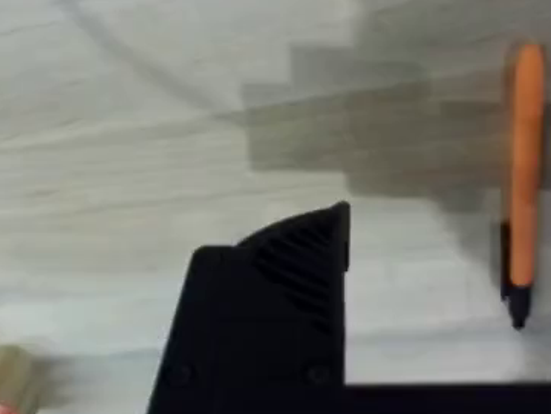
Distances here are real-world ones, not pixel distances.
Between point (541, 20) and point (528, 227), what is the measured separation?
8.4cm

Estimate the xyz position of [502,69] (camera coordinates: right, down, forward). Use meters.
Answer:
(0.082, -0.049, 0.191)

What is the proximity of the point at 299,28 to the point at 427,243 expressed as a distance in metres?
0.11

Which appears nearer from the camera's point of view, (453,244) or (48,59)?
(48,59)

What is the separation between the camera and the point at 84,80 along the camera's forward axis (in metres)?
0.23

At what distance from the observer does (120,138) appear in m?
0.24

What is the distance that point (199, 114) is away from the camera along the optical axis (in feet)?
0.74

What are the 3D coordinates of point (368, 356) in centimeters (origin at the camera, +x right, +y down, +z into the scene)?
(5.1, 8.1, 30.1)

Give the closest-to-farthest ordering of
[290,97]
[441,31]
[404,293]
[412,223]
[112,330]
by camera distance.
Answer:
[441,31] → [290,97] → [412,223] → [404,293] → [112,330]

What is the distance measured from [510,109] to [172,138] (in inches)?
5.31

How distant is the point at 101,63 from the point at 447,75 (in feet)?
0.43

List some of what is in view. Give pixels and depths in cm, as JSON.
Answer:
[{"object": "orange pen", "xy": [522, 209], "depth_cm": 21.6}]

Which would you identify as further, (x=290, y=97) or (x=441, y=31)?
(x=290, y=97)

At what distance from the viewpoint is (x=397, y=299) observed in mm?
271

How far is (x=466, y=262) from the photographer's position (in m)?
0.25

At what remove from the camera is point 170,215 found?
26.1 cm

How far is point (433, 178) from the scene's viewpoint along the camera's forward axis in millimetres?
224

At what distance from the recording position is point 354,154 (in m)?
0.22
